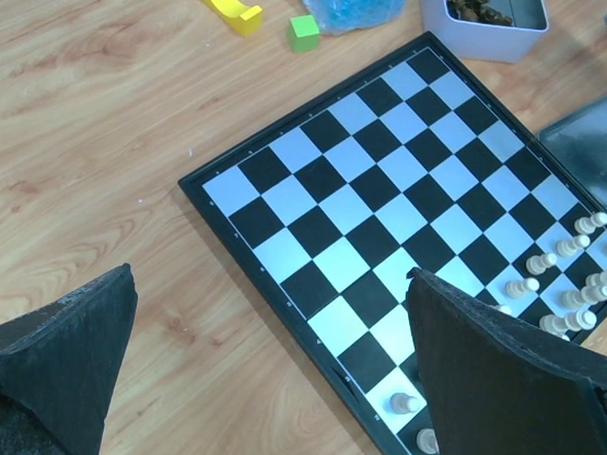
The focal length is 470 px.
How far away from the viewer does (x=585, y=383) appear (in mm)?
69

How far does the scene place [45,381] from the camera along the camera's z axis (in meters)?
0.087

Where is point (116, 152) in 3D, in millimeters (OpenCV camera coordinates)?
(-170, -68, 417)

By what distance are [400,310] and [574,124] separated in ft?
1.005

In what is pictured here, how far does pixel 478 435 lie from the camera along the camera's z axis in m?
0.101

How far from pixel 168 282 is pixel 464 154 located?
0.298 meters

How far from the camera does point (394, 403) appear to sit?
0.366 meters

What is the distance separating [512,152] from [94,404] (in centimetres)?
45.5

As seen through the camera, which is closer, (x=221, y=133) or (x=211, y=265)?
(x=211, y=265)

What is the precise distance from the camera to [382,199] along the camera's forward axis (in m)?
0.427

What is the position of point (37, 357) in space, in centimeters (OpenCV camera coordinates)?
(-4.9, 2.4, 8.4)

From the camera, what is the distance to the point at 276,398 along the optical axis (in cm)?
37.2

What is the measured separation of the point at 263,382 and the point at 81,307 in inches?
11.45

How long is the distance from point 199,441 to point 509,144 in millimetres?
389

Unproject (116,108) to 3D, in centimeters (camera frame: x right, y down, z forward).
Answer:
(-17.6, -11.2, 43.2)

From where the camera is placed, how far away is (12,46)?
0.435 meters

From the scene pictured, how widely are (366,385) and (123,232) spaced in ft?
0.771

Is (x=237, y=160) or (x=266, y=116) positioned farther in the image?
(x=266, y=116)

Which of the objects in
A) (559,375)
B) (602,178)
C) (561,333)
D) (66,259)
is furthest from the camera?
(602,178)

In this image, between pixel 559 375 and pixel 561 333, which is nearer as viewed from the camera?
pixel 559 375

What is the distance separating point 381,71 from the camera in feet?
1.569

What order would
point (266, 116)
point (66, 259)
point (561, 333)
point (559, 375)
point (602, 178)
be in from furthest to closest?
point (602, 178), point (266, 116), point (561, 333), point (66, 259), point (559, 375)

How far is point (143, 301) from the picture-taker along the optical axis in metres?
0.378
